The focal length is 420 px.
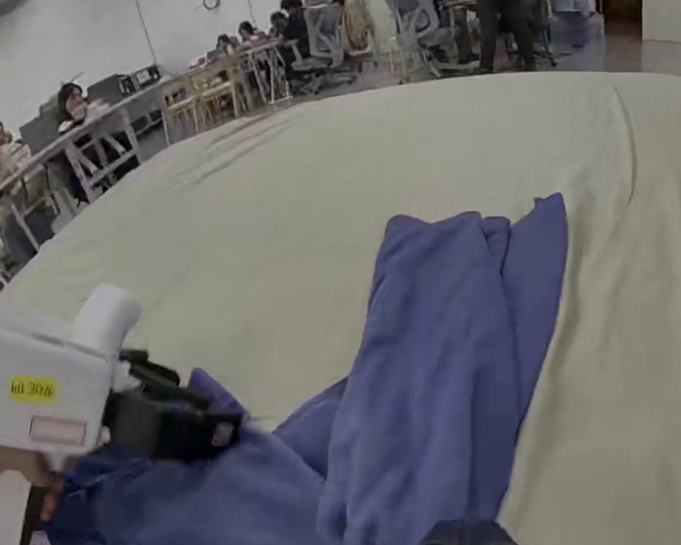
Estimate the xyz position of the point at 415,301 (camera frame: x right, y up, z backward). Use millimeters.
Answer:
(59, -23, -332)

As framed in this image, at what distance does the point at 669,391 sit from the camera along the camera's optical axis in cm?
20.0

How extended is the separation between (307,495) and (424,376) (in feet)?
0.354

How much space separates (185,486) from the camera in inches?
10.50

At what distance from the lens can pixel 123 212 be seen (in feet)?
3.245

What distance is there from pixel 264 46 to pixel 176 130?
5.161 ft

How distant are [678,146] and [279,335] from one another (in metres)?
0.603

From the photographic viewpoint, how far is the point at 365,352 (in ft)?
1.003

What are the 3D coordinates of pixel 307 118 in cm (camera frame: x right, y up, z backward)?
(-10.3, 41.2, -111.2)

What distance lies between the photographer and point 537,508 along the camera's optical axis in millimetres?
181

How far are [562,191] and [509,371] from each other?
0.931ft

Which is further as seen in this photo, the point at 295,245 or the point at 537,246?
the point at 295,245

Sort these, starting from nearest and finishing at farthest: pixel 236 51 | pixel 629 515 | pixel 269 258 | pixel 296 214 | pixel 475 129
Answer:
pixel 629 515, pixel 269 258, pixel 296 214, pixel 475 129, pixel 236 51

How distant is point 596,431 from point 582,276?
6.07 inches

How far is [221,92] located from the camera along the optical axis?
16.594 ft

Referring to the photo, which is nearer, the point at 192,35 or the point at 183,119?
the point at 183,119

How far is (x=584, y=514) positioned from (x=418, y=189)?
43.8 cm

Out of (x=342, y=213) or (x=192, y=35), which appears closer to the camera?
(x=342, y=213)

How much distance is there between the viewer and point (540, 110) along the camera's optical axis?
0.708 metres

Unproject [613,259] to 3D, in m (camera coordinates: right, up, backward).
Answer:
(0.237, 0.019, -0.317)

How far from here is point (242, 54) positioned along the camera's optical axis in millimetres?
4948

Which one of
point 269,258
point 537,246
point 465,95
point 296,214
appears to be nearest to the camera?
point 537,246

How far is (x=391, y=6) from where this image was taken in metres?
3.335
